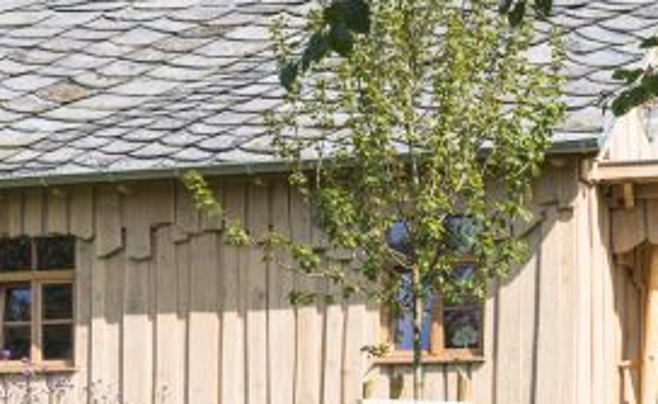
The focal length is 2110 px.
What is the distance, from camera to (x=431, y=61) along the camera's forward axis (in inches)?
453

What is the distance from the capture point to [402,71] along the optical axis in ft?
36.7

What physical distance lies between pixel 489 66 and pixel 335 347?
6.02 meters

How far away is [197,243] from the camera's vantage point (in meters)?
17.9

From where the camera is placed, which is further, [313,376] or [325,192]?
[313,376]

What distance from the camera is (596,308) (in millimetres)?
17022

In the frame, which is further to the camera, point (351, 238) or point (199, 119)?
point (199, 119)

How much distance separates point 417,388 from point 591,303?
6.07 meters

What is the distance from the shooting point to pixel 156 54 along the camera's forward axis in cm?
2022

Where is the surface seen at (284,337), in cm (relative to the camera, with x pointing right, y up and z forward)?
(-37, -112, 1750)

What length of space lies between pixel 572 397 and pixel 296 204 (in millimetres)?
2861

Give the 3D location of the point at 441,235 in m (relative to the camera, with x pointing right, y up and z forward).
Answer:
(0.58, -0.17, 10.91)

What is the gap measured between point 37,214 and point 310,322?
8.98 feet

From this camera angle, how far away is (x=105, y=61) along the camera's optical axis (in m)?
20.3

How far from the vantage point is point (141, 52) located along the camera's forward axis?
20355mm

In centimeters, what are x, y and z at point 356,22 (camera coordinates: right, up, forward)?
(6, 40, 471)

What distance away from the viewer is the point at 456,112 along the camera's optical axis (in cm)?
1115

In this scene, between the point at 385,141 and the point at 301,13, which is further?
the point at 301,13

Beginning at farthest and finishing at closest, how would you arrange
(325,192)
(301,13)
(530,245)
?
(301,13) → (530,245) → (325,192)

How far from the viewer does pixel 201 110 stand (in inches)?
723

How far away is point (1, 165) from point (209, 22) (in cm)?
308

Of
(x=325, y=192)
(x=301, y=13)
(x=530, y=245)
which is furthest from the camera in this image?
(x=301, y=13)

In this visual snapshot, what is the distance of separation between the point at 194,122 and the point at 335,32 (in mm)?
13446
